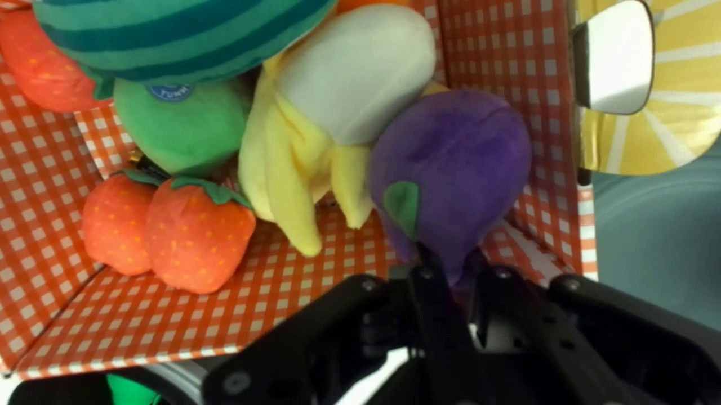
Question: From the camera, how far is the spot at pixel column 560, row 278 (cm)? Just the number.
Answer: 12.3

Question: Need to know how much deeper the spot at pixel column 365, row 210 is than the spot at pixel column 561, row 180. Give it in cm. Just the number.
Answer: 2.4

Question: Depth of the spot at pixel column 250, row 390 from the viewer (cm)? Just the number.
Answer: 8.3

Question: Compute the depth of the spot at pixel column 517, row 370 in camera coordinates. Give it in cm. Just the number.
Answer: 9.0

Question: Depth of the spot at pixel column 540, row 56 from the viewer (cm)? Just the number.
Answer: 15.1

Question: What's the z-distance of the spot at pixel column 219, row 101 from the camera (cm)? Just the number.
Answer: 18.2

